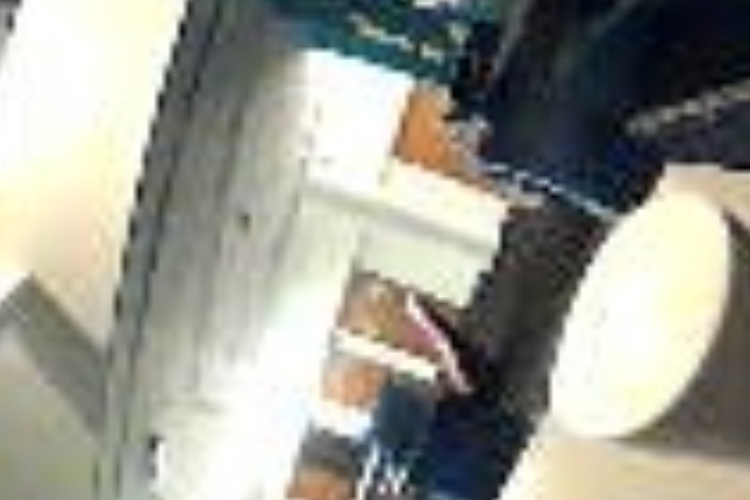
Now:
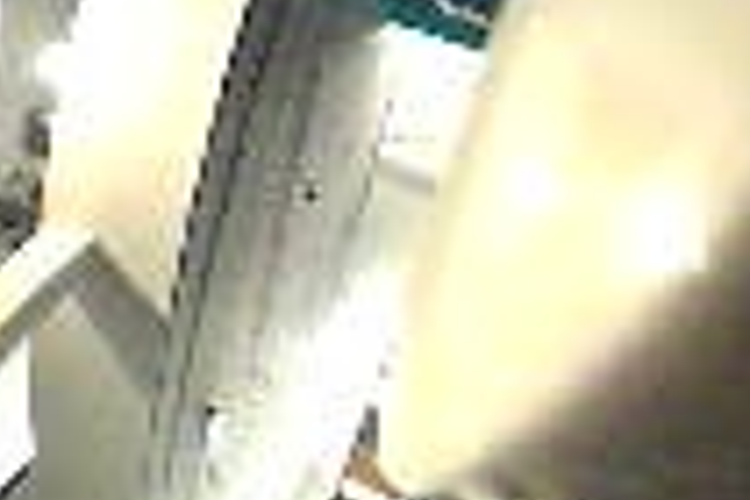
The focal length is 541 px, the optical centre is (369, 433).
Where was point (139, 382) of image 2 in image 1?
[81, 415]
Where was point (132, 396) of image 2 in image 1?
[75, 430]
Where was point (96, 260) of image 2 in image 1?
[33, 295]
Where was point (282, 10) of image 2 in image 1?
[210, 38]
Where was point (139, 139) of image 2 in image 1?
[73, 170]
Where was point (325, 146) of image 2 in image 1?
[255, 170]
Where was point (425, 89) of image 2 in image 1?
[350, 110]
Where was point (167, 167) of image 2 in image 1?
[103, 197]
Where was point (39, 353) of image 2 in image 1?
out of view
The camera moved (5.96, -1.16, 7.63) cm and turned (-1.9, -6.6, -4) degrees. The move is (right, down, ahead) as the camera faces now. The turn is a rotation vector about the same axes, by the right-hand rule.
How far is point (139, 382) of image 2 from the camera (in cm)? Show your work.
In image 1: (81, 415)
Lens distortion: too large to triangulate
Depth ≈ 386.5 cm
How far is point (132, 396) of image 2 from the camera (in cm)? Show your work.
In image 1: (75, 430)
Lens distortion: too large to triangulate
Depth ≈ 392.0 cm
